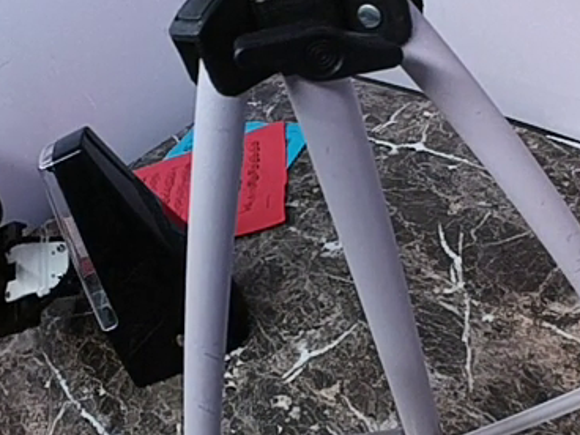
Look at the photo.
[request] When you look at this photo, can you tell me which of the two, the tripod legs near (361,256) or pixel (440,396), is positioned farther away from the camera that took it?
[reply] Pixel (440,396), it's more distant.
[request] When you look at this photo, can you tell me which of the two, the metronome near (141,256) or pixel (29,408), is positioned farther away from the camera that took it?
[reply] Pixel (29,408), it's more distant.
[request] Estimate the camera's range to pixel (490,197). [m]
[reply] I'd say 0.466 m.
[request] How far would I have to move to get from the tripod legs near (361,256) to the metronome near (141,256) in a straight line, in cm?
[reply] About 23.5 cm apart.
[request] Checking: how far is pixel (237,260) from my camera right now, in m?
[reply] About 0.512 m from the camera.
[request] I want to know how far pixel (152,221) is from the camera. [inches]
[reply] It's about 15.2 in away.
